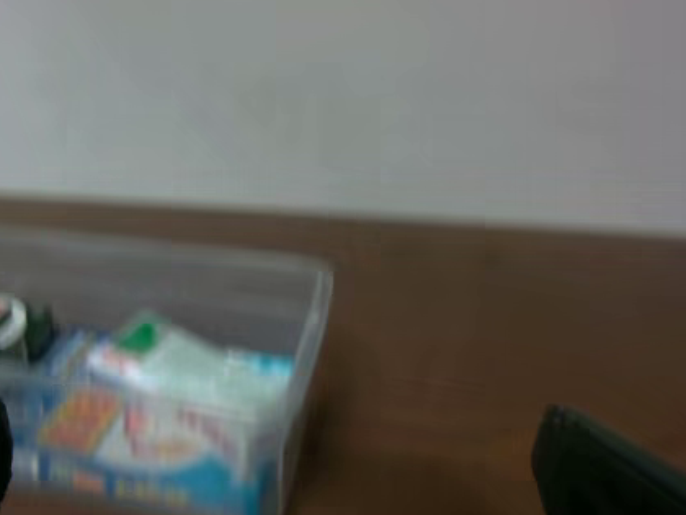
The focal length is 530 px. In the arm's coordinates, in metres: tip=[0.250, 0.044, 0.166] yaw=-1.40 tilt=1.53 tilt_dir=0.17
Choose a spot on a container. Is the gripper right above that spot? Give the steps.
Container: at (249, 298)
Spot straight below the gripper: below the image
Gap right in the image ≈ -0.023 m
Gap up in the image ≈ 0.213 m
Image right, in the arm's axes = (cos(yaw), sin(yaw)) = (cos(-1.40), sin(-1.40)) = (0.170, -0.985)
Image up, in the arm's axes = (-sin(yaw), cos(yaw)) = (0.985, 0.170)
Move = gap right · image right + gap up · image up = -0.023 · (0.170, -0.985) + 0.213 · (0.985, 0.170) = (0.206, 0.059) m
Goal = tip + move = (0.250, 0.044) + (0.206, 0.059) = (0.456, 0.103) m
Distance to move = √(0.206² + 0.059²) = 0.214 m
Lined up (within 0.02 m)? 0.214 ≥ 0.02, so no
